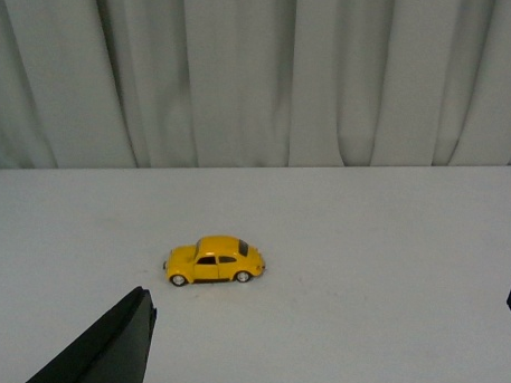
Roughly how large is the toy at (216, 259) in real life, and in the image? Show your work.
True span ≈ 10.1 cm
Endpoints: (164, 263), (261, 256)
Apparent span = √((261 - 164)² + (263 - 256)²) = 97 px
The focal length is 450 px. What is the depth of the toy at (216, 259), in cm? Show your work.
Distance from the camera = focal length · true span / apparent span = 450 · 10.1 / 97 = 46.9 cm
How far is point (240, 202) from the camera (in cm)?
62.5
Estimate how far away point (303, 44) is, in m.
0.560
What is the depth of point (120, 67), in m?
0.601
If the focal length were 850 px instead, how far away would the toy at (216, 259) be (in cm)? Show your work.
Distance from the camera = focal length · true span / apparent span = 850 · 10.1 / 97 = 88.5 cm
